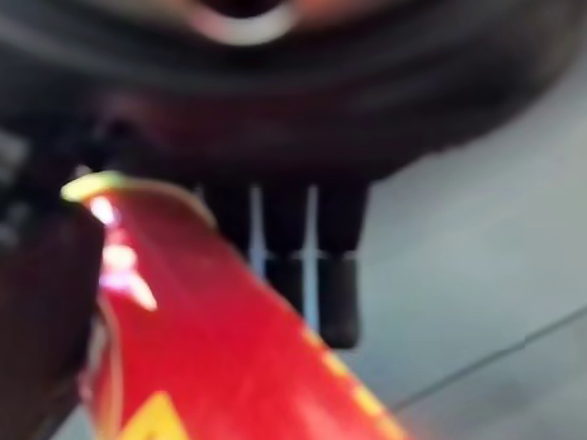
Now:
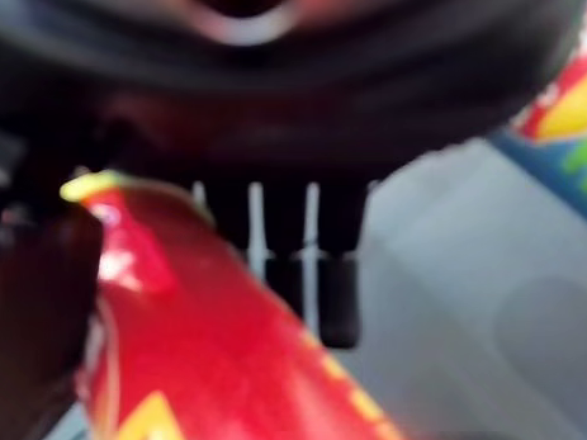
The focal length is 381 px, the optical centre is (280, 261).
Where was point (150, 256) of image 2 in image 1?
moved
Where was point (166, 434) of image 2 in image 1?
moved
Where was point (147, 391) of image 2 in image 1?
on the gripper
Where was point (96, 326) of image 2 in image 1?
moved
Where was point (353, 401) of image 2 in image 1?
on the gripper
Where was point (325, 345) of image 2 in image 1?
on the gripper
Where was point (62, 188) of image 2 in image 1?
on the gripper
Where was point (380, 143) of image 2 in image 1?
on the gripper
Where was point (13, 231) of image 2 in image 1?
on the gripper
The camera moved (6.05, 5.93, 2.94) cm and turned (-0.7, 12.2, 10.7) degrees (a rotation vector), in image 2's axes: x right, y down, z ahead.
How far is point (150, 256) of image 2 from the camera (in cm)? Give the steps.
In image 1: it moved, so can't triangulate
Estimated depth ~ 8.4 cm
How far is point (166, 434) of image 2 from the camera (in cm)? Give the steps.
In image 1: it moved, so can't triangulate
Estimated depth ~ 6.2 cm
